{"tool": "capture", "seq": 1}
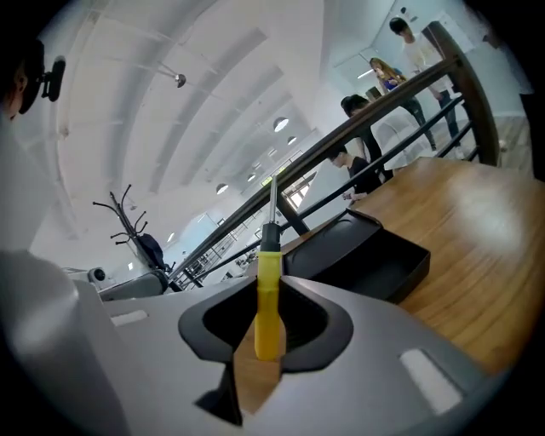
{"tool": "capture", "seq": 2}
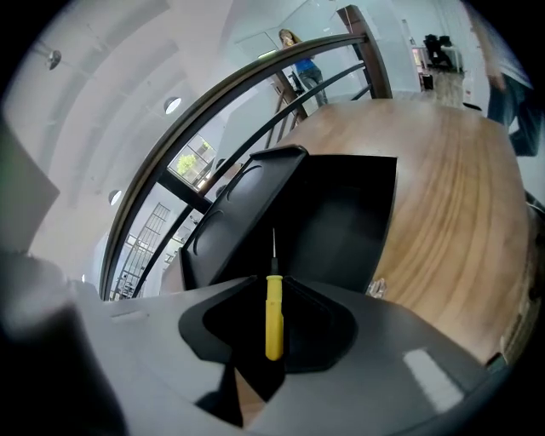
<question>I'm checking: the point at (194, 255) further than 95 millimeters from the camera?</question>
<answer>Yes.</answer>
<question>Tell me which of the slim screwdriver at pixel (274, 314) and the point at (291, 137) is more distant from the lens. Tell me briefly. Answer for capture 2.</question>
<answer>Looks like the point at (291, 137).</answer>
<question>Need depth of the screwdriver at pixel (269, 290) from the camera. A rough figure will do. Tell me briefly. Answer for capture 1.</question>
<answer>Depth: 100 millimeters.</answer>
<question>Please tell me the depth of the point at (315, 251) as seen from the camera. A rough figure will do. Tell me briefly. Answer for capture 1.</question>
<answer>Roughly 307 millimeters from the viewpoint.</answer>
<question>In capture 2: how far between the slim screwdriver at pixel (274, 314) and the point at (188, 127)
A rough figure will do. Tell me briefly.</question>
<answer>Just about 510 millimeters.</answer>
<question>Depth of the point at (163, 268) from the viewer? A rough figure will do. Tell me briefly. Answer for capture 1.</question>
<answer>Around 647 millimeters.</answer>
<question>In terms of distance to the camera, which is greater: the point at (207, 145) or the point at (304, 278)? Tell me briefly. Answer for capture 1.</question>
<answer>The point at (207, 145) is further away.</answer>
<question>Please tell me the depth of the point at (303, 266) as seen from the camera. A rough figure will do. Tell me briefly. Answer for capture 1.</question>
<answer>It's roughly 292 millimeters from the lens.</answer>
